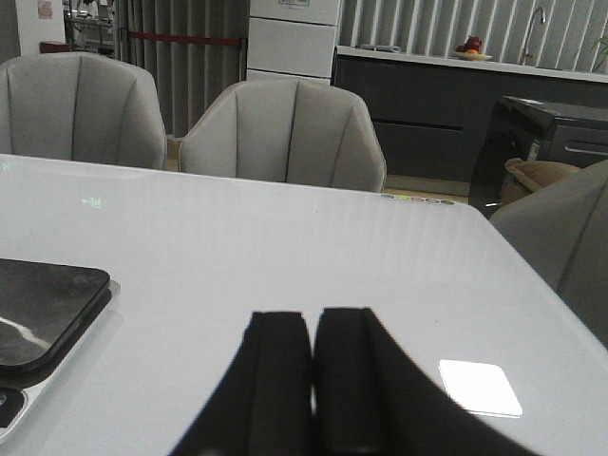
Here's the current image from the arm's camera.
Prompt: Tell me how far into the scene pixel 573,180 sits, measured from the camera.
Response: Pixel 573,180 sits about 0.773 m away.

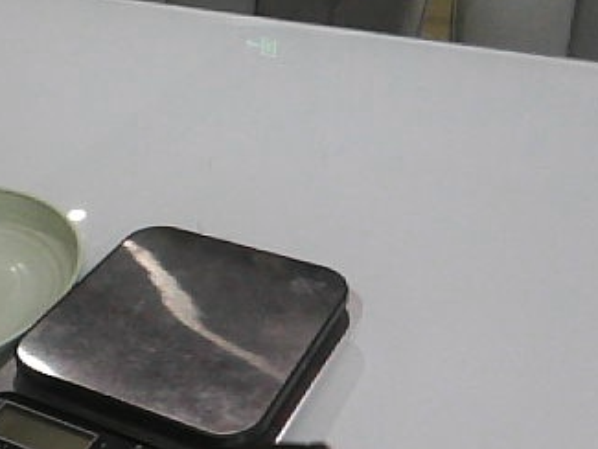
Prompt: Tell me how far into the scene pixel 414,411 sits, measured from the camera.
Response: Pixel 414,411 sits about 0.466 m away.

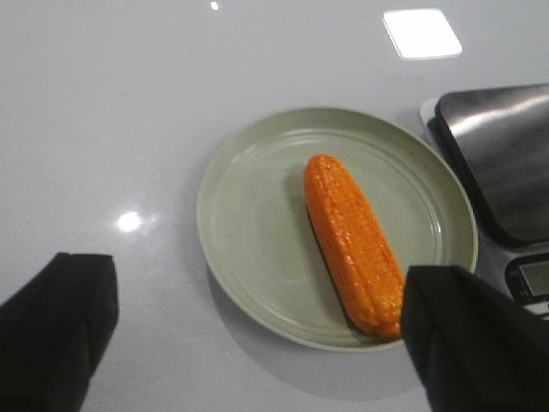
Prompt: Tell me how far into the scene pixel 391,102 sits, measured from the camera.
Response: Pixel 391,102 sits about 0.442 m away.

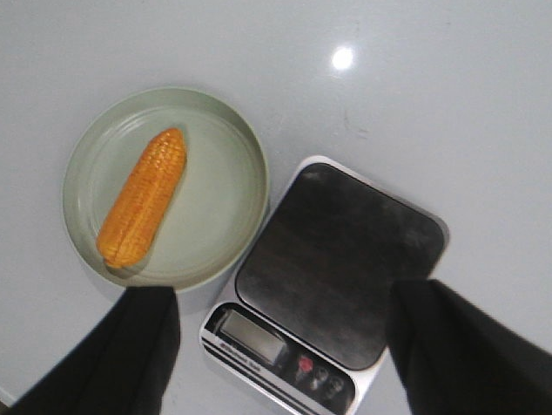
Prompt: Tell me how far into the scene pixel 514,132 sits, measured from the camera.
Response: Pixel 514,132 sits about 0.398 m away.

